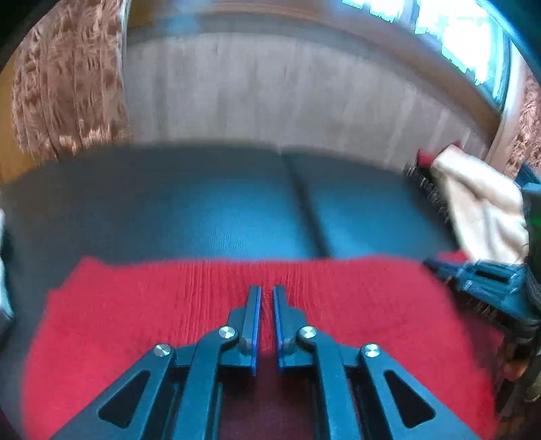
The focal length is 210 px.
**Question:** Which has the lower depth value, pixel 346,151 or pixel 359,181?
[a] pixel 359,181
[b] pixel 346,151
**Answer:** a

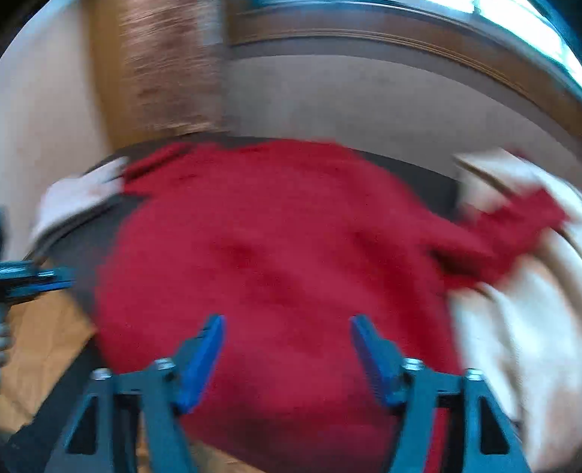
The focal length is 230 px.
**Question:** Which has the lower depth value, pixel 419,251 or pixel 250,429?
[a] pixel 250,429
[b] pixel 419,251
**Answer:** a

